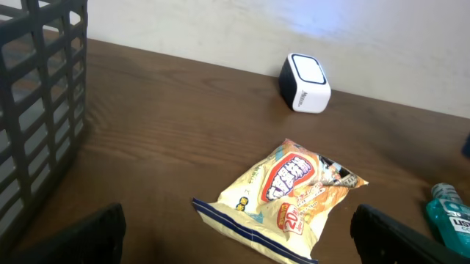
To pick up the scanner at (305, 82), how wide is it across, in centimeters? around 11.3 centimeters
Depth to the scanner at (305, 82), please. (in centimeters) around 48.8 centimeters
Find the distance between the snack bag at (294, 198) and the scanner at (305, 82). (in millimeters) around 290 millimeters
